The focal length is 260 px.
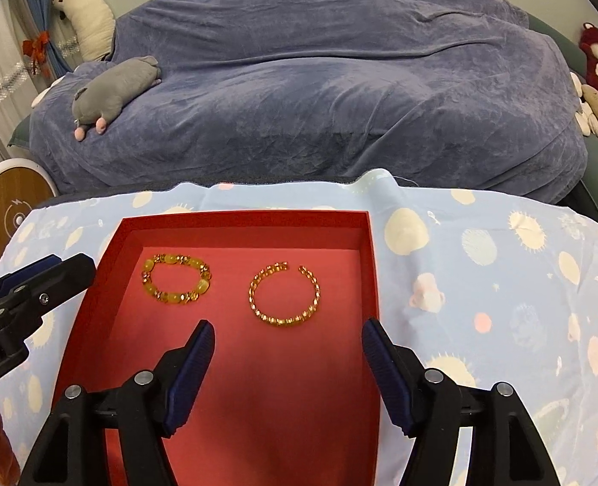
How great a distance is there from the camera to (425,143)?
63.2 cm

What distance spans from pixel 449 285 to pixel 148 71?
4.086 ft

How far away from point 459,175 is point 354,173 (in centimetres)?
32.6

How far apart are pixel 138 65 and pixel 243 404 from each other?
123.7 cm

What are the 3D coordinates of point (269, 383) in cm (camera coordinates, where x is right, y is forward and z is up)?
(-2.1, 17.4, -10.2)

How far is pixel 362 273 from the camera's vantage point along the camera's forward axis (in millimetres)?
216

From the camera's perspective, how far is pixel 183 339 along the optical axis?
0.199 metres

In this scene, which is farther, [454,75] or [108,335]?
[454,75]

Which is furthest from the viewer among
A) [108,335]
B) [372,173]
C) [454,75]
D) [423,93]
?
[454,75]

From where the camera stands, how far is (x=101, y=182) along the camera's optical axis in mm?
791

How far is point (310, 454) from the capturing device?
0.138 meters

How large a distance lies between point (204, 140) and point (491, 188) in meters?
0.888

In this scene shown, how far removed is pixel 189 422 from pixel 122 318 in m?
0.125

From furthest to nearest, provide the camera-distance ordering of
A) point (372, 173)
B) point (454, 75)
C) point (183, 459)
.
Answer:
point (454, 75) → point (372, 173) → point (183, 459)

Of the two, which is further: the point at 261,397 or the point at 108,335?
the point at 108,335

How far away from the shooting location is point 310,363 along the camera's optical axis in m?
0.181

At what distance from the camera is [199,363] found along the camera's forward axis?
0.299ft

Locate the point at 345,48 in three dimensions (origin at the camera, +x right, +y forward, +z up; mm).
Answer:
(178, 781, 726)

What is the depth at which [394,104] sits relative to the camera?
0.593 metres

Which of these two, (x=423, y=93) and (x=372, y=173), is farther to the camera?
(x=423, y=93)

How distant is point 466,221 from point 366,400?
0.217 metres

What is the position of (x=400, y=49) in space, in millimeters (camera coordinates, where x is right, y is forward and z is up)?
(385, 743, 725)

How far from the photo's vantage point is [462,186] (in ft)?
2.272
